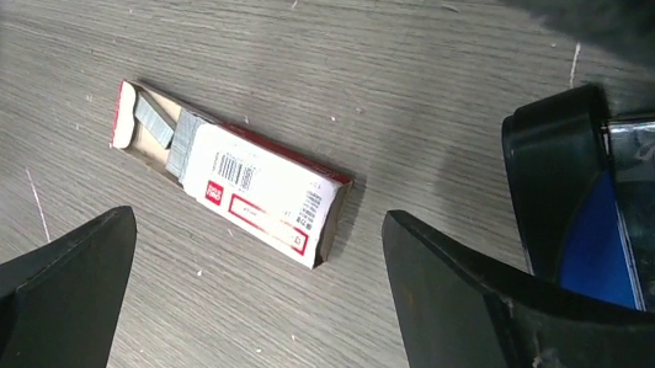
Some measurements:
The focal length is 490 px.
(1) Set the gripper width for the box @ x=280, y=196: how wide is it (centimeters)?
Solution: 4.1 cm
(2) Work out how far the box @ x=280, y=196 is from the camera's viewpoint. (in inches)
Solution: I'd estimate 8.0 in.
